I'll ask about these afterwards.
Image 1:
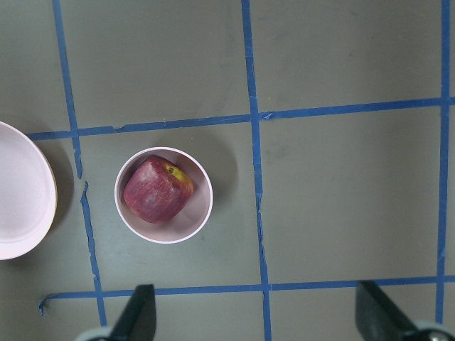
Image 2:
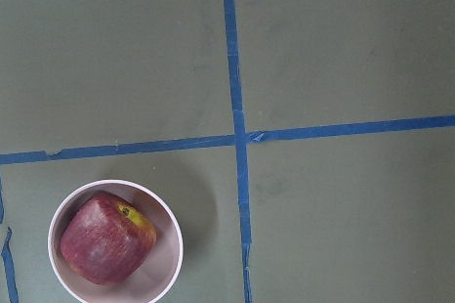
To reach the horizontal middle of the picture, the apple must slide right.
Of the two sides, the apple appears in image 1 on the left.
